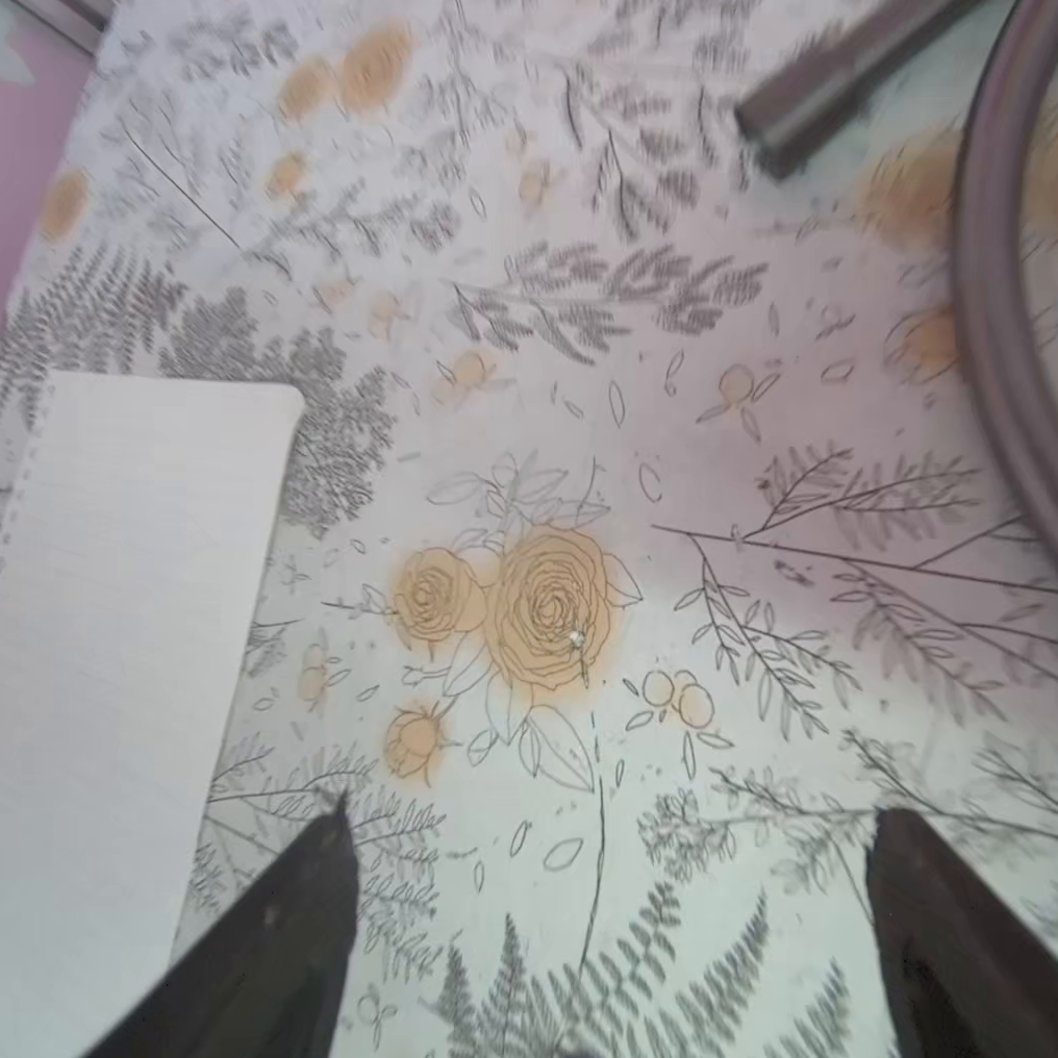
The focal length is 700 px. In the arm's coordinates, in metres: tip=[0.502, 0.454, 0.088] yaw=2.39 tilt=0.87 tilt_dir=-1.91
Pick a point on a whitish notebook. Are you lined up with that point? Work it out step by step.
Whitish notebook: at (69, 777)
Spot straight below the gripper: (756, 803)
Error right in the picture: about -0.255 m
Error up in the picture: about -0.006 m (measured parallel to the ground, though from here the point appears above the landing spot)
Picture right, in the arm's axes = (cos(yaw), sin(yaw)) = (cos(2.39), sin(2.39)) = (-0.731, 0.683)
Picture up, in the arm's axes = (-sin(yaw), cos(yaw)) = (-0.683, -0.731)
Move = error right * picture right + error up * picture up = -0.255 * (-0.731, 0.683) + (-0.006) * (-0.683, -0.731) = (0.191, -0.170) m
New position = tip + move = (0.502, 0.454) + (0.191, -0.170) = (0.693, 0.284) m
Distance to move = sqrt(0.191^2 + (-0.170)^2) = 0.256 m
Lined up (within 0.02 m)? 0.256 >= 0.02, so no
